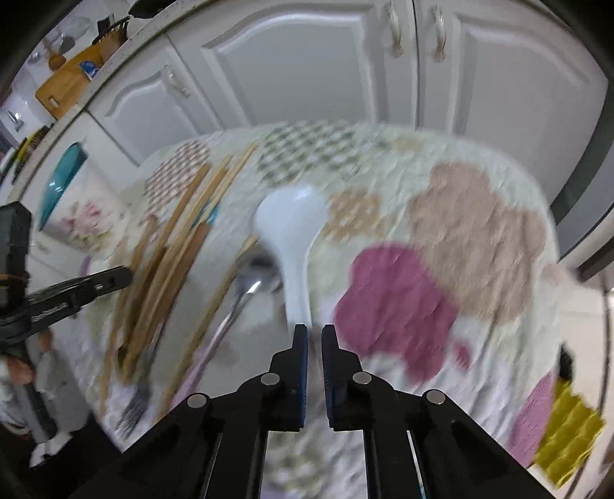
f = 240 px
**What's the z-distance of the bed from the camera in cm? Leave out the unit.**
Not in the image

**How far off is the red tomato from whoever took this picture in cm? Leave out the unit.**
Red tomato not found

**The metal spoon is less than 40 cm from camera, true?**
Yes

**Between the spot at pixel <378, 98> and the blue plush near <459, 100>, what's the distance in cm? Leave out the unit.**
Not in the image

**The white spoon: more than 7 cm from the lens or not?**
Yes

